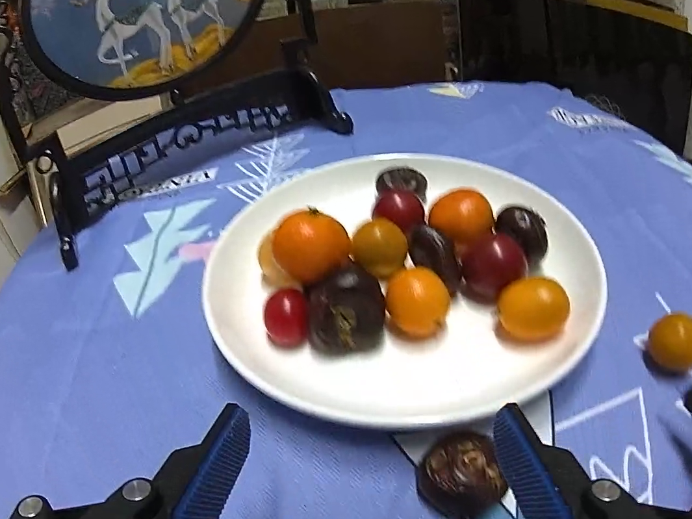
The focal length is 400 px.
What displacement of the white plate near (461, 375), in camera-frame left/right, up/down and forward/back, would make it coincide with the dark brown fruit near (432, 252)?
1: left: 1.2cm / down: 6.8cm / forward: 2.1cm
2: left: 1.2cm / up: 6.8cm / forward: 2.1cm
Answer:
2
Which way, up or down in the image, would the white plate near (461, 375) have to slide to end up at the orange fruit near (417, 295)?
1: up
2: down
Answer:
1
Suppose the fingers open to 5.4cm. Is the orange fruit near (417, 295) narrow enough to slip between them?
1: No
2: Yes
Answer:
2
